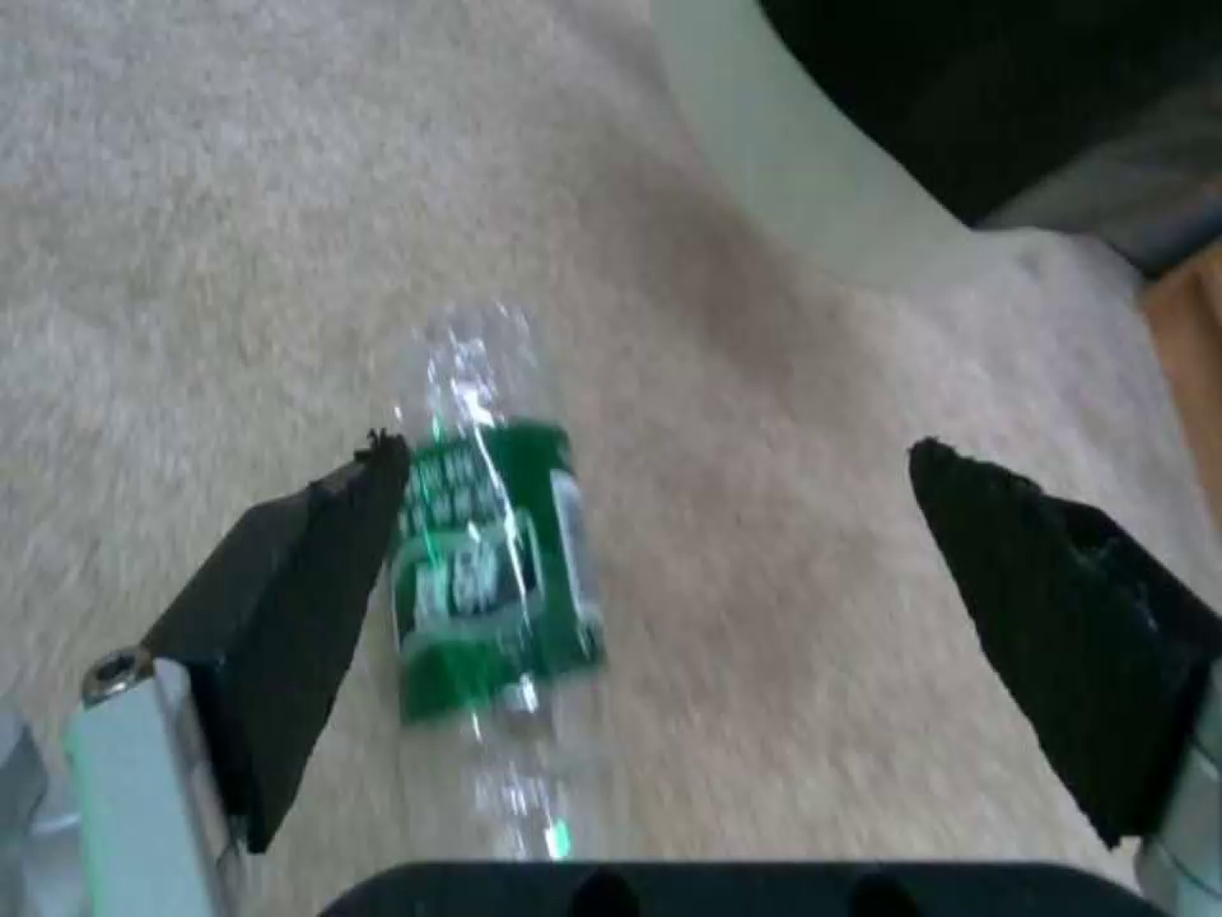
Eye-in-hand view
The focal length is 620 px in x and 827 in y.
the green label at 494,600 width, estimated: 5.2 centimetres
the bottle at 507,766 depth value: 16.0 centimetres
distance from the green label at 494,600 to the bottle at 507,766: 3.3 centimetres
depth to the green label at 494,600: 15.6 centimetres
